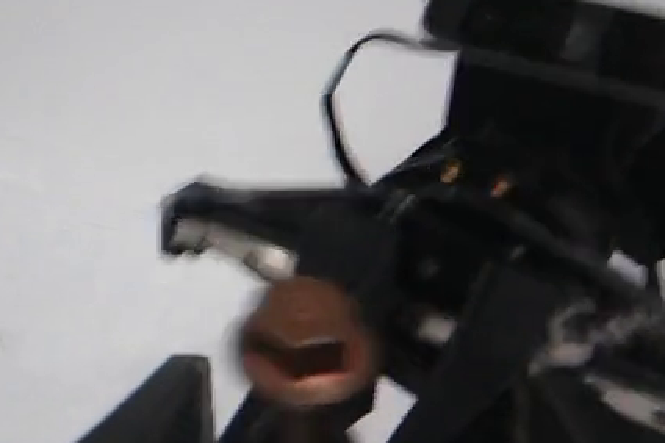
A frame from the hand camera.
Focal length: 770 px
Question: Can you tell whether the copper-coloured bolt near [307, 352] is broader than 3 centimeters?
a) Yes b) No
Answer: b

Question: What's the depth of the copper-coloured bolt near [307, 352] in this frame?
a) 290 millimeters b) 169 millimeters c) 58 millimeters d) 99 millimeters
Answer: d

